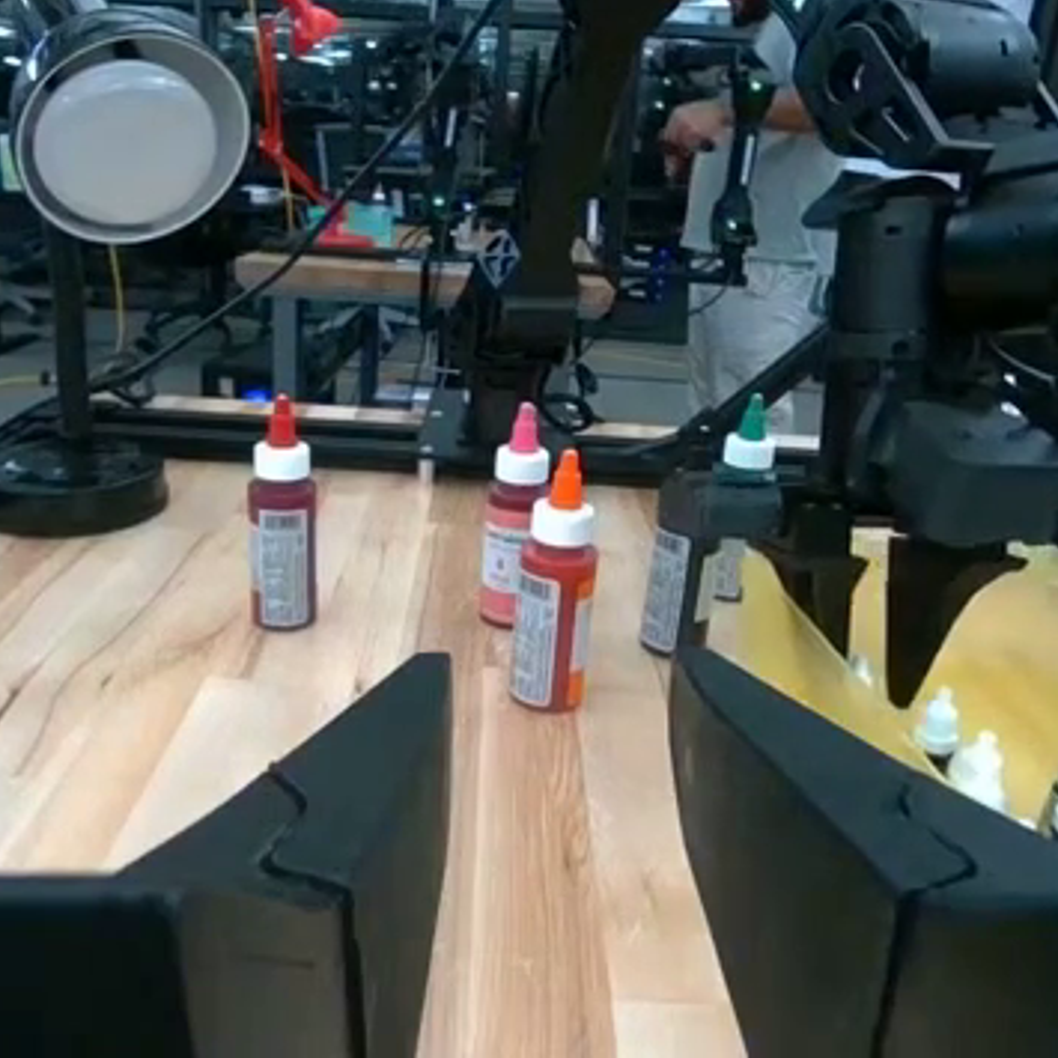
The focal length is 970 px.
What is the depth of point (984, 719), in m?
0.459
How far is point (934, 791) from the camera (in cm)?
7.2
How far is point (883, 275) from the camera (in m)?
0.367
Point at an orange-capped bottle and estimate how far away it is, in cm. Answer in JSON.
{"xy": [555, 555], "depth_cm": 42.2}
